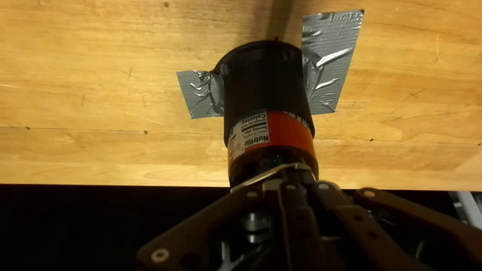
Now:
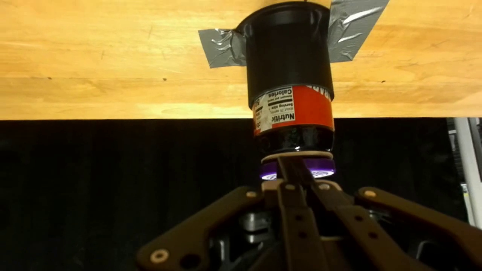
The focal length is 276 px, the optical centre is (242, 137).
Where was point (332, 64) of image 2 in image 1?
[314, 115]
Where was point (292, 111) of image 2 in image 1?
[266, 133]
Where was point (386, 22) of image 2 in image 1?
[359, 66]
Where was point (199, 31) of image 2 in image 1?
[178, 73]
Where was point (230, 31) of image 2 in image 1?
[208, 73]
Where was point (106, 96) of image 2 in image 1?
[85, 153]
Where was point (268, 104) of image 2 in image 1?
[241, 130]
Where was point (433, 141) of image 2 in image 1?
hidden
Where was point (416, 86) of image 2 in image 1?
[407, 147]
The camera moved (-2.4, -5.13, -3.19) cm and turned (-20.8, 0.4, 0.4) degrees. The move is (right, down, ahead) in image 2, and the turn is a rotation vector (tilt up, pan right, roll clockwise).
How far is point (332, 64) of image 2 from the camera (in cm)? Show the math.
Match in image 1: (314, 115)
Lens distortion: small
With the camera's turn undone = (314, 115) rotated by (20.8, -0.4, -0.4) degrees = (319, 6)
Parallax in y = 6 − 64 = -58 px
Pixels from centre = 6 − 137 = -131 px
Depth = (focal length × move down − pixels from centre × move ahead) / parallax = (276 × (-5.13) − (-131) × (-3.19)) / (-58) = (-1415.88 − 417.89) / (-58) = -1833.77 / (-58) = 31.6 cm
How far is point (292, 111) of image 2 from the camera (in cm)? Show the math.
Match in image 1: (266, 133)
Lens distortion: small
With the camera's turn undone = (266, 133) rotated by (20.8, -0.4, -0.4) degrees = (265, 27)
Parallax in y = 27 − 111 = -84 px
Pixels from centre = 27 − 137 = -110 px
Depth = (focal length × move down − pixels from centre × move ahead) / parallax = (276 × (-5.13) − (-110) × (-3.19)) / (-84) = (-1415.88 − 350.9) / (-84) = -1766.78 / (-84) = 21.0 cm
